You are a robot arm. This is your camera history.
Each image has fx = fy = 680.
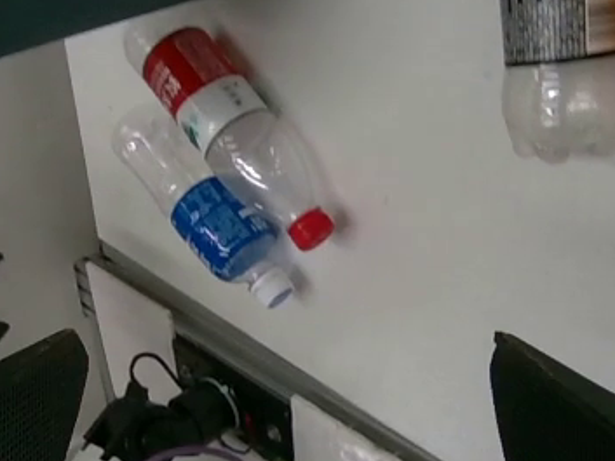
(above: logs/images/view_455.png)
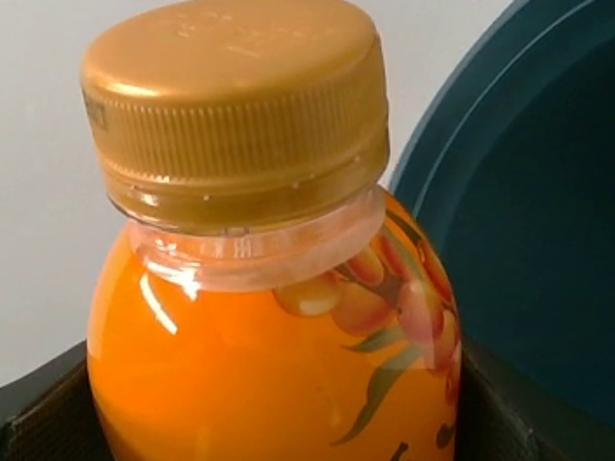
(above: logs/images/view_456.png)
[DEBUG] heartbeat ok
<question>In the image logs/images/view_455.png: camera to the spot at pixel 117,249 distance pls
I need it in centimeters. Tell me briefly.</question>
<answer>Looks like 83.5 centimetres.</answer>
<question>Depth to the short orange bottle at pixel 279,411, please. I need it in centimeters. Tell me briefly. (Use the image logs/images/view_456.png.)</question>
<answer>8.9 centimetres, roughly.</answer>
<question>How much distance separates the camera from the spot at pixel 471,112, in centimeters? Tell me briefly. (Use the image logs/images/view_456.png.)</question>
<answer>It's roughly 31.3 centimetres from the lens.</answer>
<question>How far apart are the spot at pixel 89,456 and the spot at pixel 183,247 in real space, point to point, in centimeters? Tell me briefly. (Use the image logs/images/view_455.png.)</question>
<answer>I get 22.5 centimetres.</answer>
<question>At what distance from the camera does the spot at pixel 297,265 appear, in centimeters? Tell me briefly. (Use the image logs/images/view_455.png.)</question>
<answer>It's roughly 58.4 centimetres from the lens.</answer>
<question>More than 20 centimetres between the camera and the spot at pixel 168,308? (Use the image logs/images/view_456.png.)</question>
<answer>no</answer>
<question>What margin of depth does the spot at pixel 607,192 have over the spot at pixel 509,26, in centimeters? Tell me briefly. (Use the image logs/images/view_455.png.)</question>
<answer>4.8 centimetres.</answer>
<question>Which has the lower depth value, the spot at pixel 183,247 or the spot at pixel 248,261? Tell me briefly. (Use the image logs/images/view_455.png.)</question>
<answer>The spot at pixel 248,261 is nearer the lens.</answer>
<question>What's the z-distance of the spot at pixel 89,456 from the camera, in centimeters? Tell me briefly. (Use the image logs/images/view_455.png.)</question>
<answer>63.7 centimetres, roughly.</answer>
